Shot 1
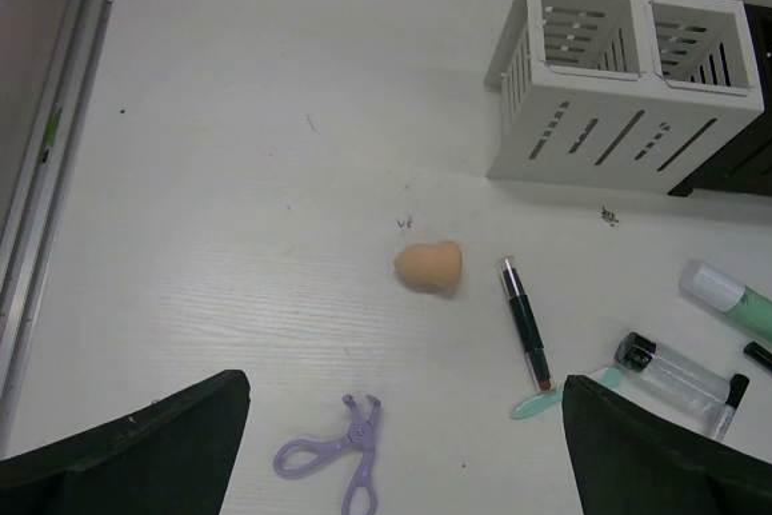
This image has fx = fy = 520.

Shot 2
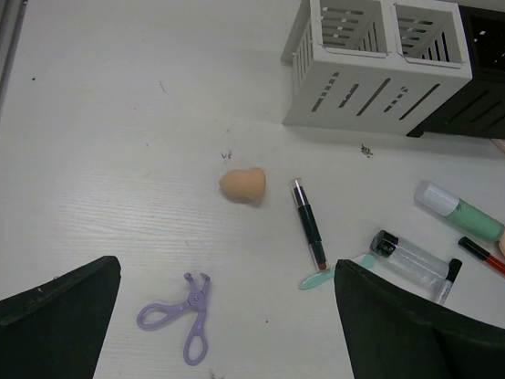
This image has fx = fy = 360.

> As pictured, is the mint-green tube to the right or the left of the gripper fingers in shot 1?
Right.
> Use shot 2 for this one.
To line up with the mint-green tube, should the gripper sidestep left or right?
Right.
